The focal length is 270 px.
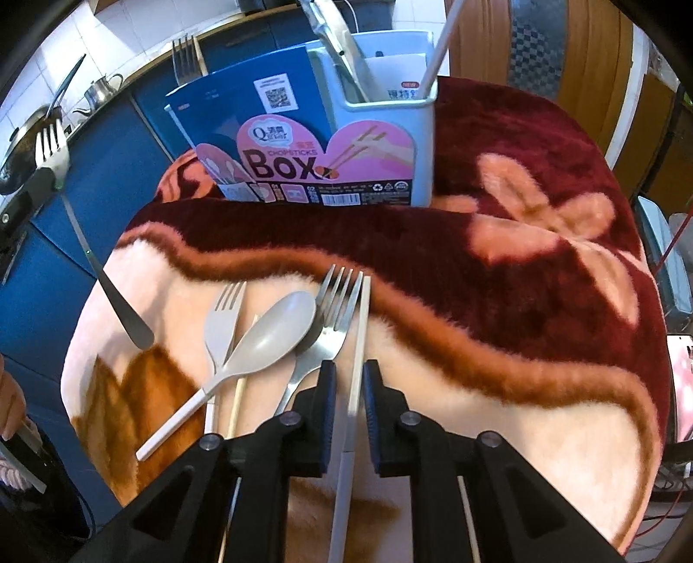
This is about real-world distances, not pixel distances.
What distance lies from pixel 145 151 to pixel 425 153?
0.70 metres

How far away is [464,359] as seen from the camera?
11.7 centimetres

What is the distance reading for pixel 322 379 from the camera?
0.10 meters

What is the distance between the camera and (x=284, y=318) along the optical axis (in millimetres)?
136

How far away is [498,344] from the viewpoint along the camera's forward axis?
11.6 cm

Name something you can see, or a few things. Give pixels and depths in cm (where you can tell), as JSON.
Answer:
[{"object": "grey plastic fork", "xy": [223, 321], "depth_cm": 14.8}, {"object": "white chopstick", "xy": [360, 338], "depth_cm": 12.9}, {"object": "grey plastic spoon", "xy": [269, 338], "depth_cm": 13.4}, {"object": "blanket-covered counter", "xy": [520, 412], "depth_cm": 9.9}, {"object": "steel fork", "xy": [52, 143]}]

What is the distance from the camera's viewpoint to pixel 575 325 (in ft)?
0.35

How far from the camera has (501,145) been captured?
0.18 m

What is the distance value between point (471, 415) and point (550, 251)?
0.11 meters

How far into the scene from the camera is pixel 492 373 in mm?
111

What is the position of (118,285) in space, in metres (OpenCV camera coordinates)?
(-0.245, -0.016, 0.207)

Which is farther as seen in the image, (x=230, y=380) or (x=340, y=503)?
(x=230, y=380)

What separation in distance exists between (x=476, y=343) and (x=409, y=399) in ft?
0.14

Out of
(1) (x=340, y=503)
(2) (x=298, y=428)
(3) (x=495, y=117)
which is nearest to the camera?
(2) (x=298, y=428)

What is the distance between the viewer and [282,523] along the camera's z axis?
0.04m

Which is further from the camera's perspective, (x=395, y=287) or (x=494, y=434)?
(x=395, y=287)

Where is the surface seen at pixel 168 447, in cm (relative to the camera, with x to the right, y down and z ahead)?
(-11.4, 9.4, 12.2)

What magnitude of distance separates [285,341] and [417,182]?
12.5 cm
